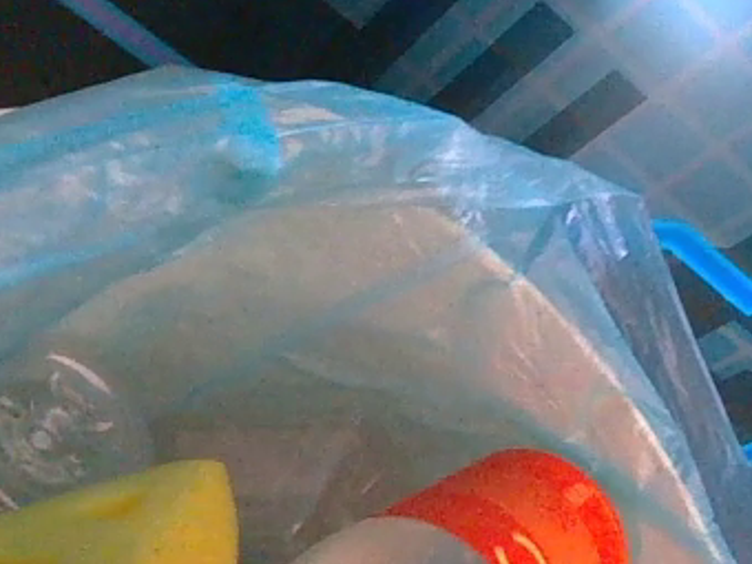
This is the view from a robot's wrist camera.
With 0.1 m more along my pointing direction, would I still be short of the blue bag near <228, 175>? No.
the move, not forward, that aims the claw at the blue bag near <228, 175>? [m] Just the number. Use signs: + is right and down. (-0.049, -0.006)
